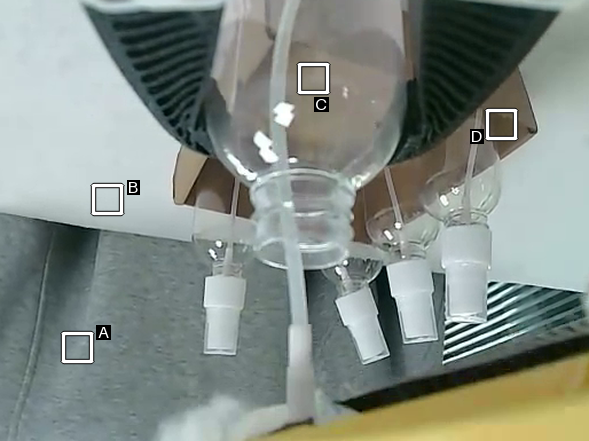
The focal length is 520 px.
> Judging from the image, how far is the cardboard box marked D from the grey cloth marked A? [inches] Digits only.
13.7
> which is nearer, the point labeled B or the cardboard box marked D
cardboard box marked D
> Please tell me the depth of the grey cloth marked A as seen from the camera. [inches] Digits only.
16.2
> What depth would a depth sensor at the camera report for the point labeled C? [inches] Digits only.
4.1
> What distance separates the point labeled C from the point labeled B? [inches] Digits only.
14.5
